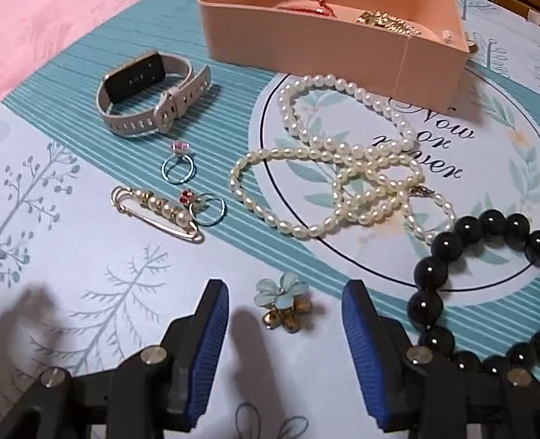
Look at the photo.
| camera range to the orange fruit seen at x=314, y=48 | Not visible |
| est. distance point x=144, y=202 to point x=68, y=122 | 10 centimetres |
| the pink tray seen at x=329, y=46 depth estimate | 19 centimetres |
